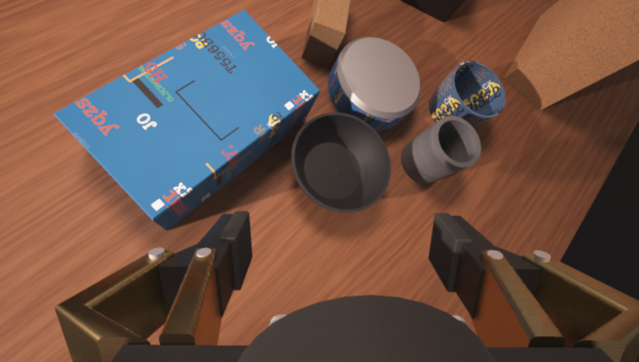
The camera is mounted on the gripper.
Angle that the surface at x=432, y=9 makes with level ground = 90 deg
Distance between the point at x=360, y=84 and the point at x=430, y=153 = 85 millimetres
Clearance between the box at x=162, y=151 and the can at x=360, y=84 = 32 millimetres
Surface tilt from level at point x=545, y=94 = 90 deg
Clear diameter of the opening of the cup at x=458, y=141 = 39 millimetres
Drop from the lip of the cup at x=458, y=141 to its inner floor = 50 millimetres
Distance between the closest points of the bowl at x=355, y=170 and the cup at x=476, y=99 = 88 millimetres
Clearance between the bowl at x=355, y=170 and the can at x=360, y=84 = 11 millimetres
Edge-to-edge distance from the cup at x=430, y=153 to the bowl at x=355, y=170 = 33 millimetres
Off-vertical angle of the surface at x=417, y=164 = 1 deg
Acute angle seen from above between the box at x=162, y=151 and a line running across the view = 45 deg
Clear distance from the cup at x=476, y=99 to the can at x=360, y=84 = 25 millimetres
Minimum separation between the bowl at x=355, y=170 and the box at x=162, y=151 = 9 millimetres
